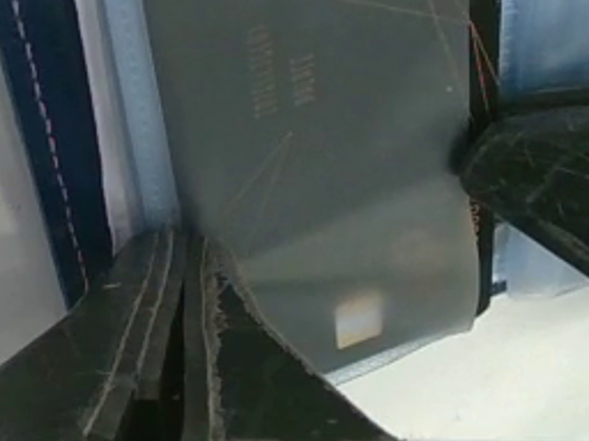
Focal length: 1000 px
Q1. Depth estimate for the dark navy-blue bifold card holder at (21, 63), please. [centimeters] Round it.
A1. 13 centimeters

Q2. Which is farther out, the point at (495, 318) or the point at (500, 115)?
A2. the point at (495, 318)

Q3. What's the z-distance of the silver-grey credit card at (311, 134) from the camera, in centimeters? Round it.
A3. 15 centimeters

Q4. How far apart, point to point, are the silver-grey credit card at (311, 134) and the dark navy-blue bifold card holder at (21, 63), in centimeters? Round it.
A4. 5 centimeters

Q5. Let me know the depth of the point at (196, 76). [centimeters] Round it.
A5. 14 centimeters

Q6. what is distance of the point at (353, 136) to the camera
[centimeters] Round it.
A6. 15 centimeters

